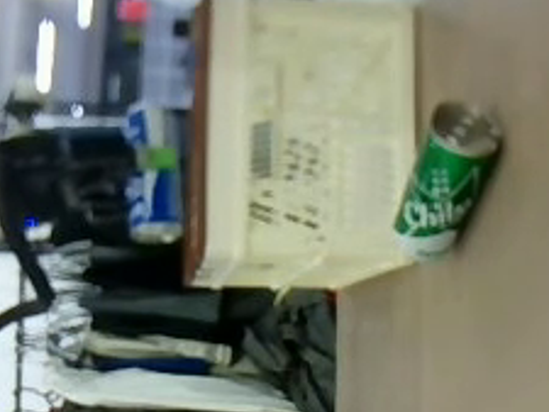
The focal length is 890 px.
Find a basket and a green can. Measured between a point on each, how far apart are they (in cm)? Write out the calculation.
Basket: pixel (303, 118), depth ≈ 81.1 cm
Green can: pixel (459, 152), depth ≈ 60.9 cm
Offset in the image plane ≈ 11.5 cm
Depth offset = 81.1 - 60.9 = 20.2 cm
Distance = √(offset in the image plane² + depth offset²) = √(11.5² + 20.2²) = 23.2 cm
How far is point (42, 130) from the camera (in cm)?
88.8
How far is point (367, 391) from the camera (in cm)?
101.2
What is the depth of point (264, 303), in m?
2.041
